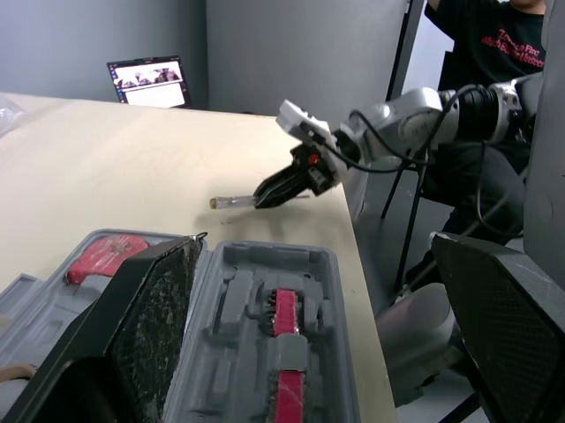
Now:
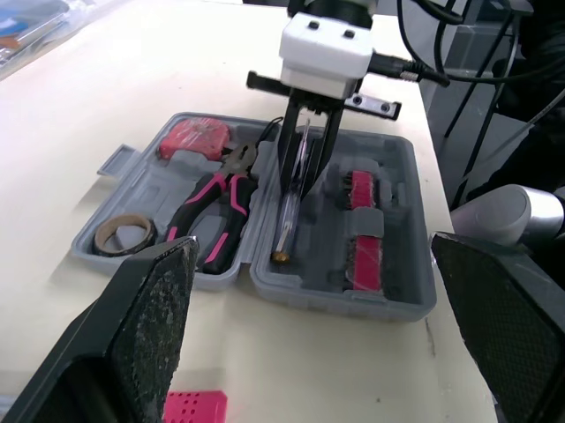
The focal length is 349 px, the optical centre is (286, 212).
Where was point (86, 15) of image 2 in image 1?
[13, 122]
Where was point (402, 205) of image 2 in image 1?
[326, 326]
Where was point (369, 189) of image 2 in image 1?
[293, 310]
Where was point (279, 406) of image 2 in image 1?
out of view
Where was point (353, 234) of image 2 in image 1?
[276, 369]
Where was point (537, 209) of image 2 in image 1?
hidden
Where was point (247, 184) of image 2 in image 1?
hidden
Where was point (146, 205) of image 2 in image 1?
[42, 347]
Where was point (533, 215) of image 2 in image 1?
hidden
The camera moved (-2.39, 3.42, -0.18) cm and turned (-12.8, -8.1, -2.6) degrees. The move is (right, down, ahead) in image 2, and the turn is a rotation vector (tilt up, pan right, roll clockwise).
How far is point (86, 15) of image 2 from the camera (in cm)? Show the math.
Same point in image 1: (13, 122)
Lens distortion: too large to triangulate
Depth ≈ 58.7 cm
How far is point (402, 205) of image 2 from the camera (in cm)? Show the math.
Same point in image 1: (326, 326)
Lens distortion: small
Corrected for the turn = (326, 326) rotated by (12.8, 8.1, 2.6) degrees = (371, 249)
Disparity in y = 249 - 205 = 44 px
Pixels from centre = 249 - 212 = 37 px
Depth = (focal length * move down - pixels from centre * move ahead) / disparity = (349 * 3.42 - 37 * (-0.18)) / 44 = (1193.58 - (-6.66)) / 44 = 1200.24 / 44 = 27.3 cm
